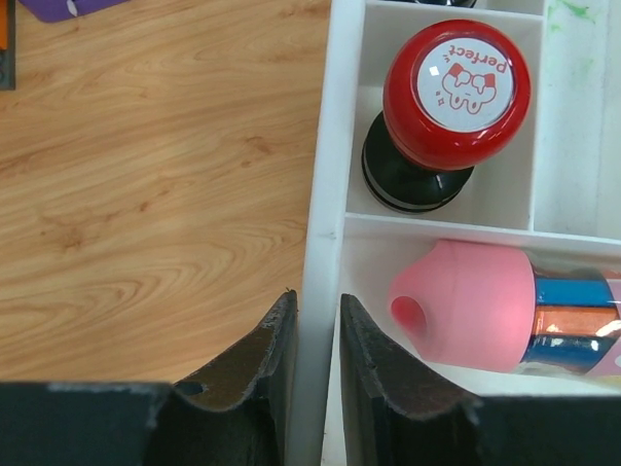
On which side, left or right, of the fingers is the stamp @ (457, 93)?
right
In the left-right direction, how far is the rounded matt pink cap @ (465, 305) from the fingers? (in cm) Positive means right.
4.4
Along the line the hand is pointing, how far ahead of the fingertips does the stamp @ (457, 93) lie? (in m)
0.013
